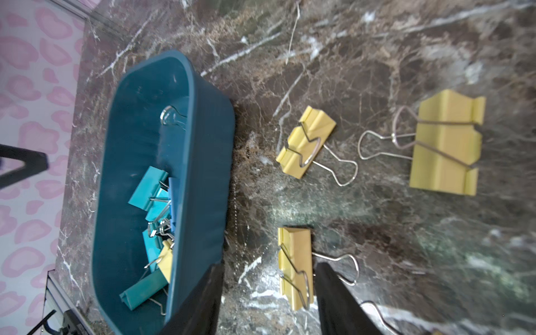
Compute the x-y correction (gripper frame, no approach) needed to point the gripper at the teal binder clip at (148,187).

left 15.3 centimetres, then down 4.0 centimetres

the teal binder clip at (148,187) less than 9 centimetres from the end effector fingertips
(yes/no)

no

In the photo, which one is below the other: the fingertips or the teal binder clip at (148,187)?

the fingertips

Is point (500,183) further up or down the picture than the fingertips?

up

